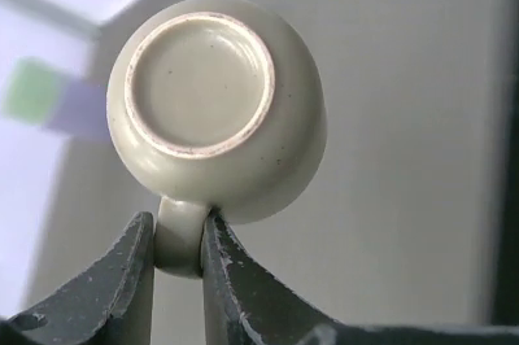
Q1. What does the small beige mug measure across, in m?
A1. roughly 0.058 m

